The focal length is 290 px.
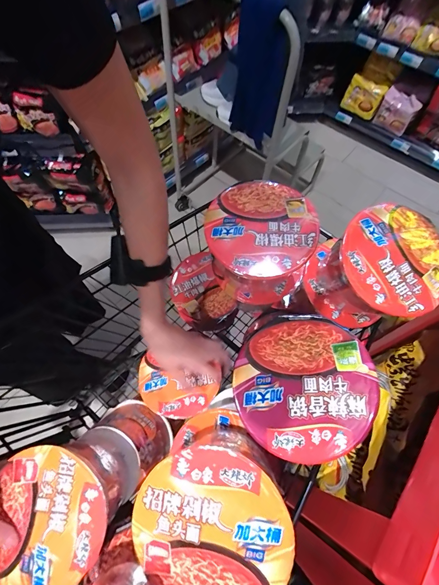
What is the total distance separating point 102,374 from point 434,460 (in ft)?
2.28

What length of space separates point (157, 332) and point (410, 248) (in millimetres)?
361

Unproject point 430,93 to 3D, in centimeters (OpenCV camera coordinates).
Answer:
(104.2, -98.6, 145.5)

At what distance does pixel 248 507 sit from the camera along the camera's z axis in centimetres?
26.4

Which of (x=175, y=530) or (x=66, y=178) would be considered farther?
(x=66, y=178)

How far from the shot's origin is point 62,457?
340 mm

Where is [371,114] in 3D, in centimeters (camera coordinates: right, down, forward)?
(92.0, -108.4, 178.6)

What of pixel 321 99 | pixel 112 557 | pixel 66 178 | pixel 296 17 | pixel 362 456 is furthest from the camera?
pixel 321 99

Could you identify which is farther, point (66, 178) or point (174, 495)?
point (66, 178)

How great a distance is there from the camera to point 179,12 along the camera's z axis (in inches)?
52.10

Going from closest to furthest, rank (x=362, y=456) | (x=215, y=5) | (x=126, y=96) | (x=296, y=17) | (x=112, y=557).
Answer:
(x=126, y=96) < (x=112, y=557) < (x=362, y=456) < (x=296, y=17) < (x=215, y=5)

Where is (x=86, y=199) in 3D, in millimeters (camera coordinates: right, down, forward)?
(-574, -404, 1273)

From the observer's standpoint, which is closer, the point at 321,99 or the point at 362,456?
the point at 362,456

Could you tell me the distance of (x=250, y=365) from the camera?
0.32 meters

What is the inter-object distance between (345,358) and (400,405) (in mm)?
210

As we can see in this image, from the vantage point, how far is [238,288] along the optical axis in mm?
461

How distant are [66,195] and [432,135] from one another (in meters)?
1.93

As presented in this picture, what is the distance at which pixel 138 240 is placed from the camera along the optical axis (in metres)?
0.35

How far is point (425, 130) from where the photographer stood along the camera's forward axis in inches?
64.05

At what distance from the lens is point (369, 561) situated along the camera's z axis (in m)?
0.22

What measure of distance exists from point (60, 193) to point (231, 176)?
3.070ft

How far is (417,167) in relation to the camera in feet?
5.78

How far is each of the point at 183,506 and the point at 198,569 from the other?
0.05 metres
